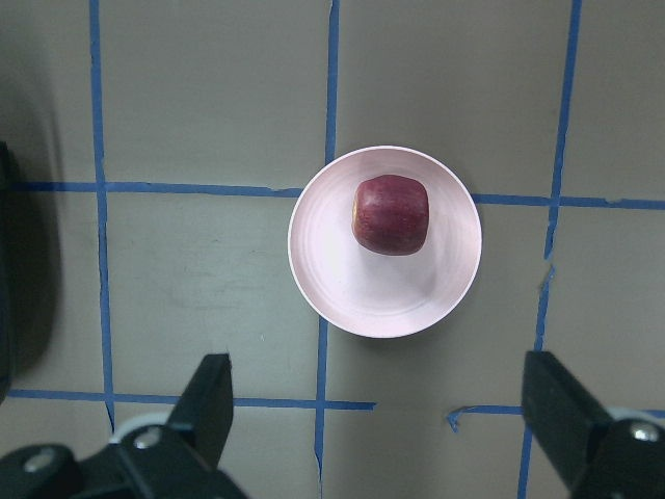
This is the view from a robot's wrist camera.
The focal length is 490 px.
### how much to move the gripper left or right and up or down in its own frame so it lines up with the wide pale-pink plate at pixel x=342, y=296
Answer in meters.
The alignment correction needed for the wide pale-pink plate at pixel x=342, y=296 in the gripper's frame is 0.018 meters to the left and 0.087 meters down.

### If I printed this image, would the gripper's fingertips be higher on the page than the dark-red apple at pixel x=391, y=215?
No.

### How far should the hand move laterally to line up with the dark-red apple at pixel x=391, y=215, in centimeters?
Roughly 2.7 centimeters to the right for the dark-red apple at pixel x=391, y=215.

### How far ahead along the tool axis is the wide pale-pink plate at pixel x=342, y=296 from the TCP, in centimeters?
Estimated 35.0 centimeters.

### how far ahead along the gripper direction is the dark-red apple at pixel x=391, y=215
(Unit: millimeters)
281 millimeters.

